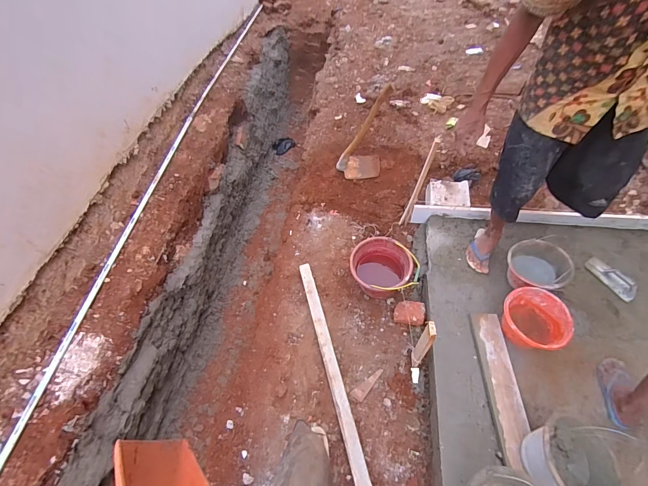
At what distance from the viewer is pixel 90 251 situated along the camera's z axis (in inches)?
69.30

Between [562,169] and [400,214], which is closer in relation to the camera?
[562,169]

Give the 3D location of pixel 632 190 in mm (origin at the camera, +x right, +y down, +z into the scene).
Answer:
(1792, -307, 1934)

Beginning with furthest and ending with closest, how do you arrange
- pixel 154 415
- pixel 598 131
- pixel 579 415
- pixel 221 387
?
pixel 221 387, pixel 154 415, pixel 579 415, pixel 598 131

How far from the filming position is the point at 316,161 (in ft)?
7.382

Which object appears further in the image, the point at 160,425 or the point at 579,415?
the point at 160,425

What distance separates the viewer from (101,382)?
147.7cm

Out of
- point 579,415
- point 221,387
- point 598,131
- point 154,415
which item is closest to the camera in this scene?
point 598,131

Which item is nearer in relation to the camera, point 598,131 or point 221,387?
point 598,131

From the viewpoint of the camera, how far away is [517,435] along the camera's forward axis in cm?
117.5

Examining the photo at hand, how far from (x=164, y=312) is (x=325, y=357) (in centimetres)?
99.8

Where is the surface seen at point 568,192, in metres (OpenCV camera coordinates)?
(0.939, -0.195, 1.282)

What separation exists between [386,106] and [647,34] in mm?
1753

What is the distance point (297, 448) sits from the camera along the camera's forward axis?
0.786 metres

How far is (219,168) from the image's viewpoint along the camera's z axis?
2366mm

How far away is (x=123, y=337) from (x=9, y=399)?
444 mm

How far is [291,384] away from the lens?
1.456m

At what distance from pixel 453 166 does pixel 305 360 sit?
1432 millimetres

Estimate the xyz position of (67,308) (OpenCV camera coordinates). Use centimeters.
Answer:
(-126.2, 32.4, 164.2)

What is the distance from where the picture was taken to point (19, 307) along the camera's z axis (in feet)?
4.622

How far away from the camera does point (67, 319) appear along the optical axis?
1.639 meters

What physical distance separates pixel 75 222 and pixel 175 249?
1.675 ft

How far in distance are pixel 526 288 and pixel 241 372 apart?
126.6 cm
